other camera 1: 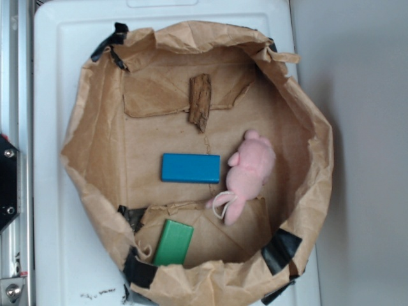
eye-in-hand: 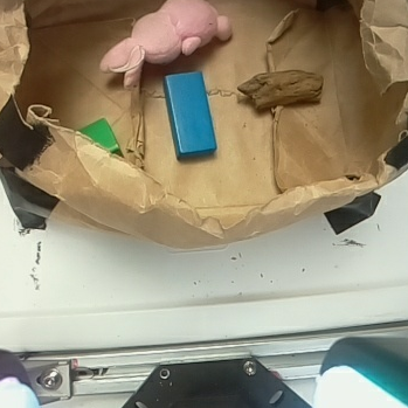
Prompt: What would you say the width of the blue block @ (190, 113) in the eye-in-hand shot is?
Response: Approx. 1.2 inches

